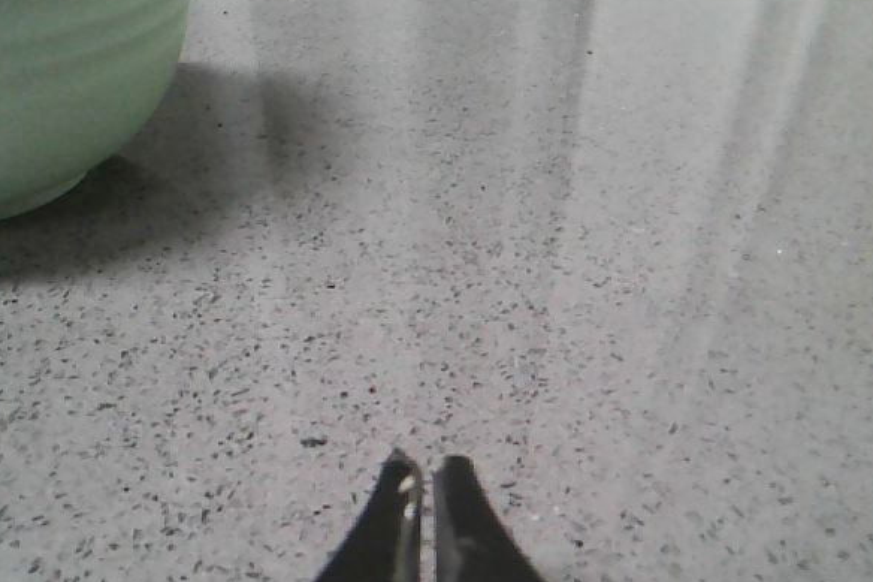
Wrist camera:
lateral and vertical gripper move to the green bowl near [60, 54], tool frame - left by 97 millimeters and up by 65 millimeters
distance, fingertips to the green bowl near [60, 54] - 164 millimeters
